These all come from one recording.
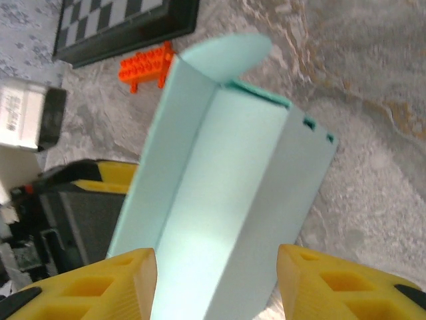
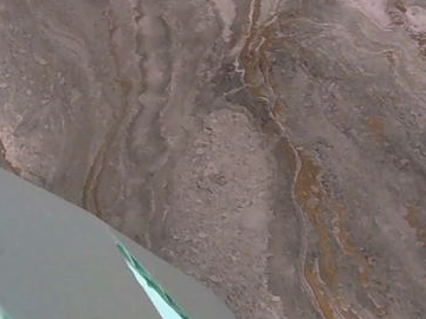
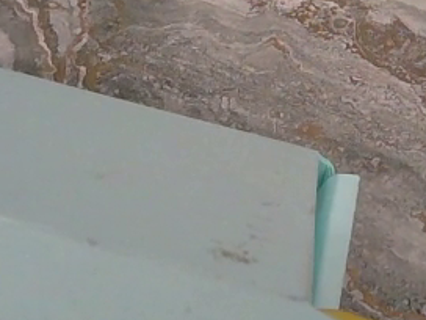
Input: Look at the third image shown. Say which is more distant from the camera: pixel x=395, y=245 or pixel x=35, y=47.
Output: pixel x=35, y=47
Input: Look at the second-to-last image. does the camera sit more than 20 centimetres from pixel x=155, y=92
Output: yes
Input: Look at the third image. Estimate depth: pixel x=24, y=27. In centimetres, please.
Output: about 22.3 centimetres
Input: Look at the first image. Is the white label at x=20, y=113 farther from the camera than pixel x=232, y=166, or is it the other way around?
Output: the white label at x=20, y=113
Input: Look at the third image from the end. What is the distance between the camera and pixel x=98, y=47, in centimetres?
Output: about 41.1 centimetres
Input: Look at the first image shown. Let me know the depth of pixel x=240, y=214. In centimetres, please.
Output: about 12.1 centimetres
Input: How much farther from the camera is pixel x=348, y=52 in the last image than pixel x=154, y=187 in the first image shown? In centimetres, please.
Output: 9.8 centimetres
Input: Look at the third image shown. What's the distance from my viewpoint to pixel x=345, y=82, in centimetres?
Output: about 21.3 centimetres
